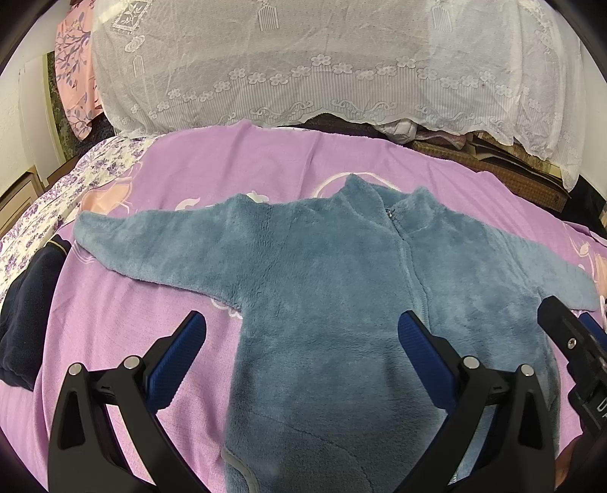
If I'm looking through this camera, how far away is the point at 194,400? Answer in a sentence.
=> The camera is 0.143 m from the point at 194,400.
Find out if the purple blanket located at 211,167 is farther than 0.93 m from the camera
=> nope
For this image, determine the depth of the point at 354,230. Tell me briefly.
=> 0.278 m from the camera.
Next: depth of the point at 341,245 minus depth of the point at 337,338. Answer in a sentence.
=> It's 0.078 m farther away.
Which of the point at 294,162 and the point at 326,296 is the camera farther from? Tell me briefly.
=> Looks like the point at 294,162.
What's the z-distance of the small blue fleece jacket located at 322,272 from the camera? Tell me briefly.
=> About 0.232 m from the camera.
